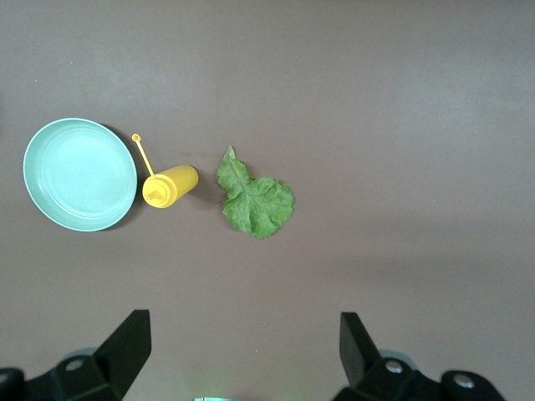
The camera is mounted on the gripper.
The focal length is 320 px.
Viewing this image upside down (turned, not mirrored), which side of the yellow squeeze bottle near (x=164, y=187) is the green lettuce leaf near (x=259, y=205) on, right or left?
left
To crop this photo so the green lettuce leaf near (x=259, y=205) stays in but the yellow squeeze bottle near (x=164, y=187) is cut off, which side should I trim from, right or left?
left
